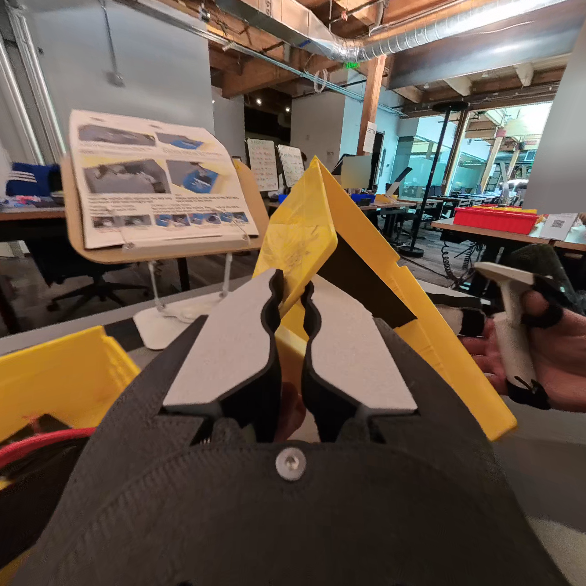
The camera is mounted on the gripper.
How far is the surface at 433,347 from where the picture was taken?
a. 0.6 m
b. 0.3 m
b
How far from the camera would you say the surface at 52,288 is?
a. 1.3 m
b. 2.2 m
b
quick check: the surface at 215,443 or the surface at 366,69 closer to cam?
a. the surface at 215,443
b. the surface at 366,69
a
Along the viewing direction, how far away is the surface at 361,72?
a. 1.2 m
b. 2.4 m
c. 5.0 m
d. 10.2 m
c
7 m — is the surface at 190,111 closer than that to the camera?
a. Yes
b. No
a
